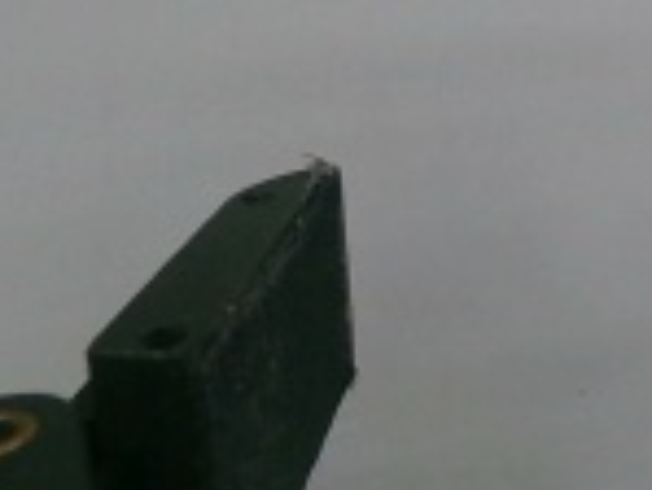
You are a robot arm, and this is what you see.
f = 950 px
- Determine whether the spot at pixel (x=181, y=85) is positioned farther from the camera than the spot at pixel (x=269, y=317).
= yes
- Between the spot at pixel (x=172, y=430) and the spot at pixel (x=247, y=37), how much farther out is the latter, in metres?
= 0.12
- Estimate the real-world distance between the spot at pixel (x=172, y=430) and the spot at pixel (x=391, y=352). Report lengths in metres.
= 0.08
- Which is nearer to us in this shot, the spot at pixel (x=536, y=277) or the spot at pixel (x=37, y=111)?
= spot at pixel (x=536, y=277)
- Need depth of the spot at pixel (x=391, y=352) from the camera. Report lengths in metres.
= 0.15
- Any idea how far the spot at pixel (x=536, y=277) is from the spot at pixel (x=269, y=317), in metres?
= 0.08
